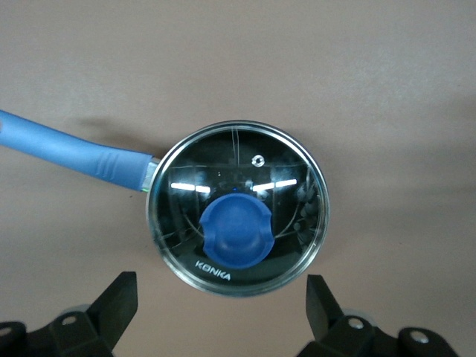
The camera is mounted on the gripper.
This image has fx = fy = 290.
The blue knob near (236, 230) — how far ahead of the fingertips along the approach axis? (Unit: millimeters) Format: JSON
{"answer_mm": 70}
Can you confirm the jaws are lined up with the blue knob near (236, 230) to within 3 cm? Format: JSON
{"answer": true}
